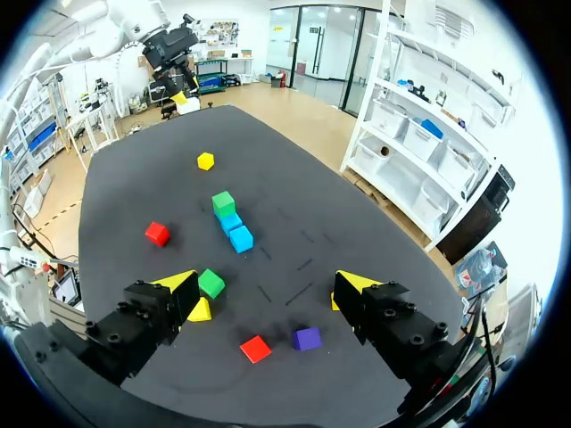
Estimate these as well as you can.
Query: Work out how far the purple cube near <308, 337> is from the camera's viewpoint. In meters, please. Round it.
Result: I'd estimate 0.20 m.
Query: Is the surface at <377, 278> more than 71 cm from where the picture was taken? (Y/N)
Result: N
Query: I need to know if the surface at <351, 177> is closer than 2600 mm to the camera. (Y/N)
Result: Y
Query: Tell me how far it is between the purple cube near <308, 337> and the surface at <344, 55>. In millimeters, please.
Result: It's about 3798 mm.
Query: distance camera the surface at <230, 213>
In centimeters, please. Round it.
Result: Its depth is about 33 cm.
